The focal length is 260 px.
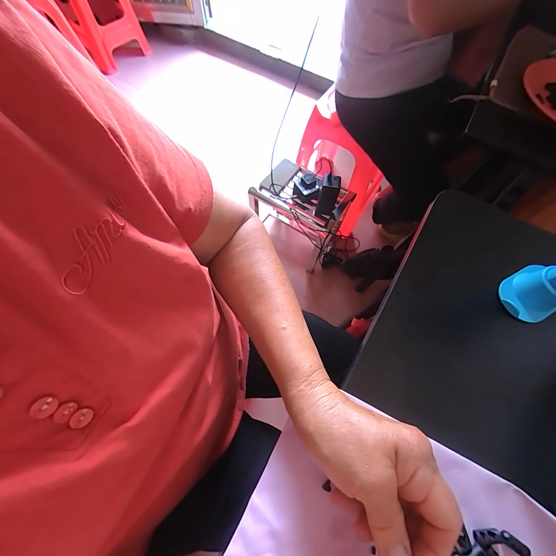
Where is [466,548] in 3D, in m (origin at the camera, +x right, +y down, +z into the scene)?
(0.150, 0.214, 0.206)

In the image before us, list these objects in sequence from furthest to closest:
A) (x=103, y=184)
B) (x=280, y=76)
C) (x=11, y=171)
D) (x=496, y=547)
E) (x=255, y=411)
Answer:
(x=280, y=76) → (x=255, y=411) → (x=496, y=547) → (x=103, y=184) → (x=11, y=171)

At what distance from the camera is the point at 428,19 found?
0.562 m

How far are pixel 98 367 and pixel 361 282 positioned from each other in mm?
1009

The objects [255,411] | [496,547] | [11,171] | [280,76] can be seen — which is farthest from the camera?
[280,76]

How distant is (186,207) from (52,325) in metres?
0.121

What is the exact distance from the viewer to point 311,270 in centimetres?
112.5

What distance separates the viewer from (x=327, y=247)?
112.1cm

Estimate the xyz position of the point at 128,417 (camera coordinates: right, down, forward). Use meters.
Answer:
(-0.103, 0.096, 0.179)

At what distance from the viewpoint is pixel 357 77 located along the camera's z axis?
0.710 meters

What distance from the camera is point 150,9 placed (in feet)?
5.060

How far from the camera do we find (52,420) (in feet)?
0.503

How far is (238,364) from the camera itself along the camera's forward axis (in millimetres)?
363

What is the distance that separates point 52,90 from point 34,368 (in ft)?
0.463

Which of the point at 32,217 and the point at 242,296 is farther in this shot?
the point at 242,296

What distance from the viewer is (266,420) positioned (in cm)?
48.2

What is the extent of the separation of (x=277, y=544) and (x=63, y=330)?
0.224 meters

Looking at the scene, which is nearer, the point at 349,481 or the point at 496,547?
the point at 349,481

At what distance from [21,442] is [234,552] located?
179mm

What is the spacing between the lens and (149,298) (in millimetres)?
184

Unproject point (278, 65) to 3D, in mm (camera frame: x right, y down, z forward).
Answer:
(3, -1329, 1624)

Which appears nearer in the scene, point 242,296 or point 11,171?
point 11,171

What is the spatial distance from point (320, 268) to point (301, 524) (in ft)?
3.096
